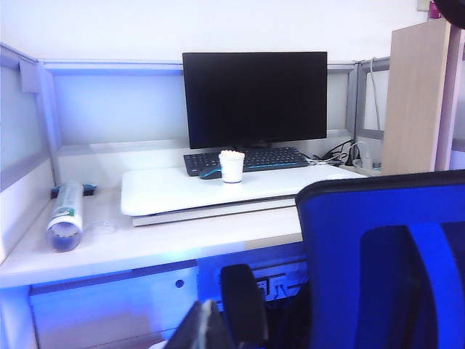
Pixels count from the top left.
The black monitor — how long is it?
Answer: 52 centimetres
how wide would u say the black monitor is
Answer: 31 centimetres
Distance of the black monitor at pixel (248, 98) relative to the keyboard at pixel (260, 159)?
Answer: 22 centimetres
